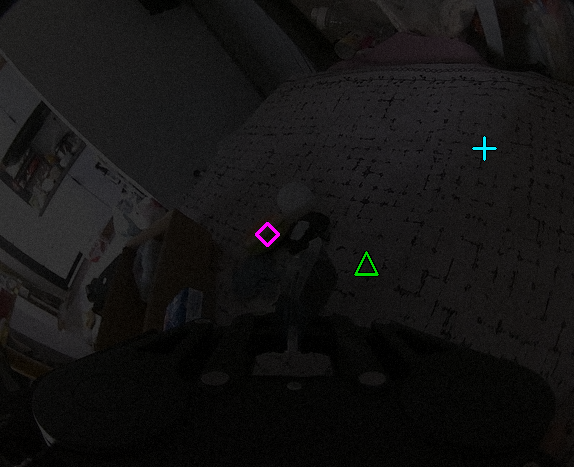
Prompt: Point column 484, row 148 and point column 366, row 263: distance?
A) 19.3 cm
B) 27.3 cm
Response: A

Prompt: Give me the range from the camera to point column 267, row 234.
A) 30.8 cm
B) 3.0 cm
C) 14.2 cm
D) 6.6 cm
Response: A

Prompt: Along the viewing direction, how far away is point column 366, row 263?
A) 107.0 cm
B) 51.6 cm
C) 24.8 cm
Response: C

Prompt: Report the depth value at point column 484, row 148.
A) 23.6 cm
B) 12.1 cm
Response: A

